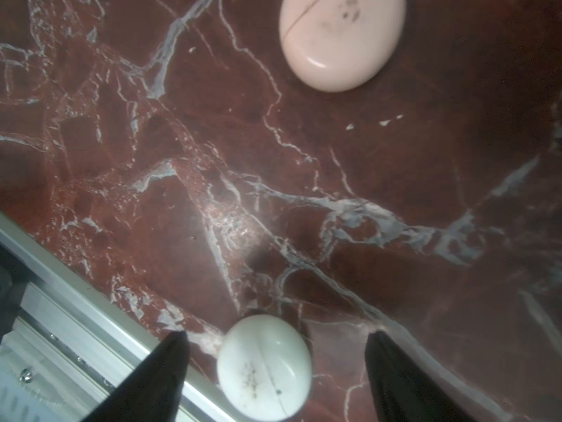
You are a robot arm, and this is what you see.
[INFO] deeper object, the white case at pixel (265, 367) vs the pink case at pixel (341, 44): The white case.
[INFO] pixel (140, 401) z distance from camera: 64 mm.
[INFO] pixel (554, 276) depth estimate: 106 mm.
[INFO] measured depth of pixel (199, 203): 133 mm.
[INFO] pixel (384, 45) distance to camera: 91 mm.
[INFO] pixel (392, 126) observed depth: 111 mm.
